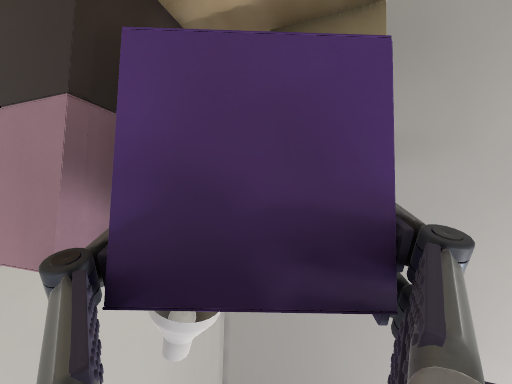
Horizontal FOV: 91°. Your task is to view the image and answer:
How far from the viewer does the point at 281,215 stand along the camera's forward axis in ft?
0.287

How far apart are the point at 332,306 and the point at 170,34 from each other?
0.112 meters

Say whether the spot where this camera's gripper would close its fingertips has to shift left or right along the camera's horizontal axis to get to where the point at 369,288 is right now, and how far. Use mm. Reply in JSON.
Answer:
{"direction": "right", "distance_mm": 40}

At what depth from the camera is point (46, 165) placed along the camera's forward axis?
0.143m

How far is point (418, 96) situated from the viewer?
1.005m

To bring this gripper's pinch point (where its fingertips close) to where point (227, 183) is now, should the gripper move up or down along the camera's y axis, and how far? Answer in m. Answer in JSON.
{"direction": "up", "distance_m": 0.021}

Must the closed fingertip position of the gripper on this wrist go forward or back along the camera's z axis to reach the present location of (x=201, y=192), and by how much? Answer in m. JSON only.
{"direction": "back", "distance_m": 0.042}

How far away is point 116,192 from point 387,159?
9.6cm

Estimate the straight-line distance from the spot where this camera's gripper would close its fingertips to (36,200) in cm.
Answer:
12.5

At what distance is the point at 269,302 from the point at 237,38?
0.309ft

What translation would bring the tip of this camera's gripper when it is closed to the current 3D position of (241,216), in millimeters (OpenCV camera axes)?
(-3, -9, -42)

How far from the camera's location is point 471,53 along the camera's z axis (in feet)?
3.126

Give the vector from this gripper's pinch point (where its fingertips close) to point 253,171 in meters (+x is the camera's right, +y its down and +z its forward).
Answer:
(0.001, -0.025, -0.041)

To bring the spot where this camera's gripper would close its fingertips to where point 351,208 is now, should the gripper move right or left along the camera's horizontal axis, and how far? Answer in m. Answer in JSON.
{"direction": "right", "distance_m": 0.035}

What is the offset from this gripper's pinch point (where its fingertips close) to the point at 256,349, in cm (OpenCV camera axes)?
(0.4, 70.8, 103.5)

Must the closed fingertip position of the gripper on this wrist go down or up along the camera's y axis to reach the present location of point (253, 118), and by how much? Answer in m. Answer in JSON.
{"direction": "up", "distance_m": 0.044}

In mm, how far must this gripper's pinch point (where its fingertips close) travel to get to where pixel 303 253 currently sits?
46

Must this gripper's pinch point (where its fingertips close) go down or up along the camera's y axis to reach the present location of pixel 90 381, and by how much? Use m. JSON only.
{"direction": "down", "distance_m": 0.023}

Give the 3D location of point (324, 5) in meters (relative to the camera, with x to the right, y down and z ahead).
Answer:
(0.057, -0.155, 0.210)

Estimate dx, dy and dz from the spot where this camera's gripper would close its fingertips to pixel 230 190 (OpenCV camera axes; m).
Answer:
(-0.007, -0.018, -0.041)
